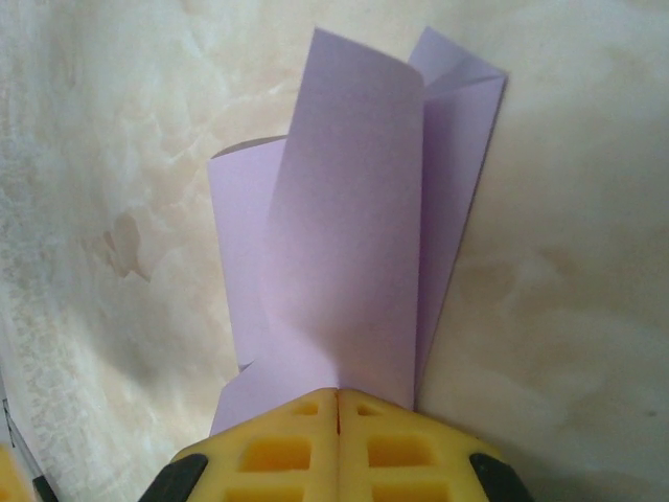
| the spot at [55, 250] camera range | 24.8cm. |
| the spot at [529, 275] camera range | 6.1cm. |
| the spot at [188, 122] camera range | 11.9cm. |
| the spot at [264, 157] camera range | 9.4cm. |
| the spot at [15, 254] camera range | 34.0cm. |
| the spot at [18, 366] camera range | 44.3cm. |
